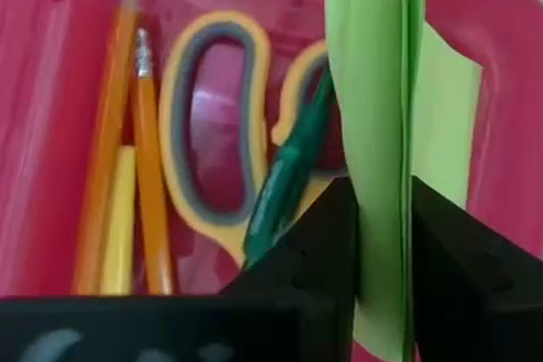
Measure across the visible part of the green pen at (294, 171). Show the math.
Real size ≈ 1.2 cm
Edges: (272, 161), (309, 178)
Size in the image = √((309 − 272)² + (178 − 161)²) = 41 px
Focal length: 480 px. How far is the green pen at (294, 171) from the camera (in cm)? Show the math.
Distance from the camera = focal length × real size ÷ size in the image = 480 × 1.2 ÷ 41 = 14.0 cm
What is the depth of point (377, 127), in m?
0.099
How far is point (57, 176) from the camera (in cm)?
13.5
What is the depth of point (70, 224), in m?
0.142
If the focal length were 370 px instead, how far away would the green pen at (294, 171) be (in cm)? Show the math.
Distance from the camera = focal length × real size ÷ size in the image = 370 × 1.2 ÷ 41 = 10.8 cm
